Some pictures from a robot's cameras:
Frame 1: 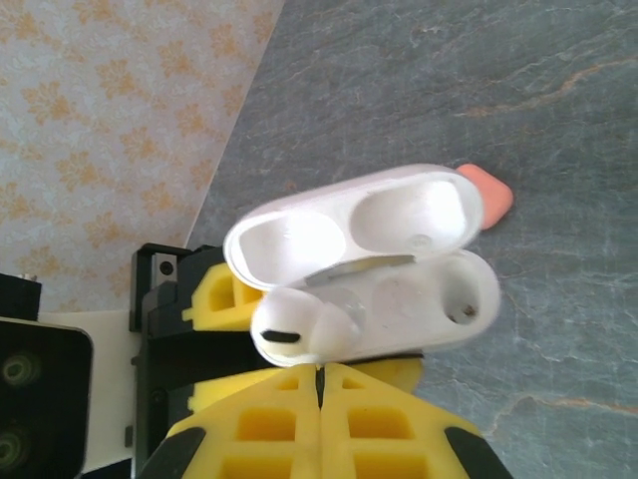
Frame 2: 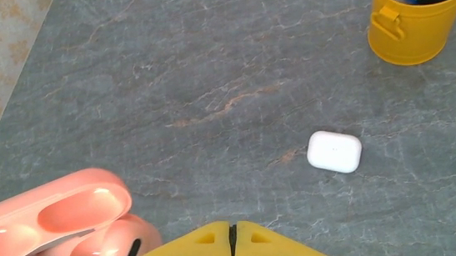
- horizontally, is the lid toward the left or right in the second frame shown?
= left
